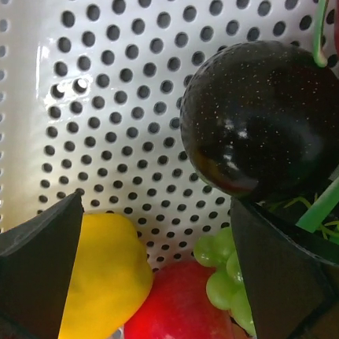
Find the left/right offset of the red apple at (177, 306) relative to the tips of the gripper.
1.1 centimeters to the right
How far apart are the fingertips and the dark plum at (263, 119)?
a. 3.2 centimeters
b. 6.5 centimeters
b
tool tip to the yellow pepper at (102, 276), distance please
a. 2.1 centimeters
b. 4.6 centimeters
b
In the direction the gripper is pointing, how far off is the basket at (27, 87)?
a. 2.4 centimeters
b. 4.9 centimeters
b
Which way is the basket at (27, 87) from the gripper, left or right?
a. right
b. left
b
